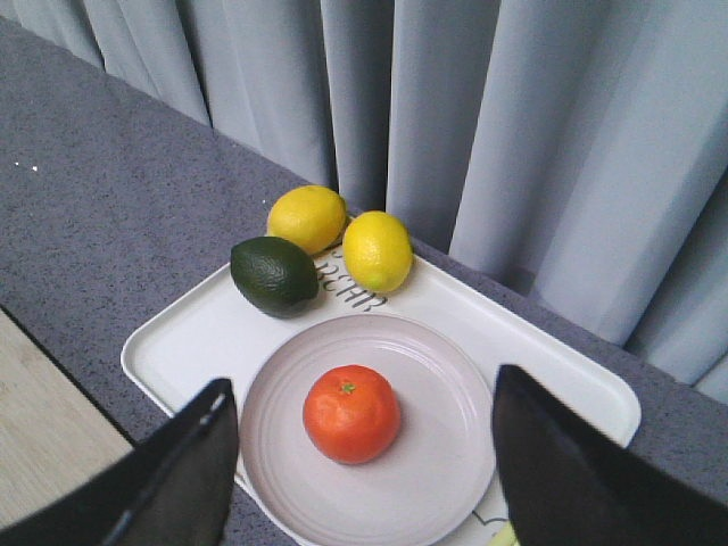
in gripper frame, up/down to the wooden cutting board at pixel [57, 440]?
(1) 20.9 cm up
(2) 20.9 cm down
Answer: 2
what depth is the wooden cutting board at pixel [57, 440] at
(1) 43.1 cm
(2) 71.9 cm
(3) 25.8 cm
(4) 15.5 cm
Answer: 1
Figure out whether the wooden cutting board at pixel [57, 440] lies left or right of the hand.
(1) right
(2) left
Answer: 2
